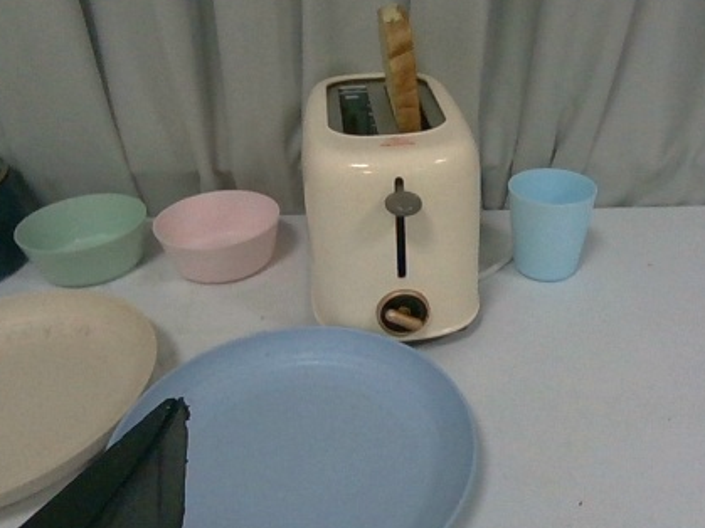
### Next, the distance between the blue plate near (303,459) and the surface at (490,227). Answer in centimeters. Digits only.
34.5

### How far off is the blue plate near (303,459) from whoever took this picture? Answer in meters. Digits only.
0.425

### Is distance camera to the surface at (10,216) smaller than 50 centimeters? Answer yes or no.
No.

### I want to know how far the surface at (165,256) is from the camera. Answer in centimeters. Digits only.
66.0

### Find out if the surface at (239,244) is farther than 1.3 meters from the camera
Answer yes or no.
No.

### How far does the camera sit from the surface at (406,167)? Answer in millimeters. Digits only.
448

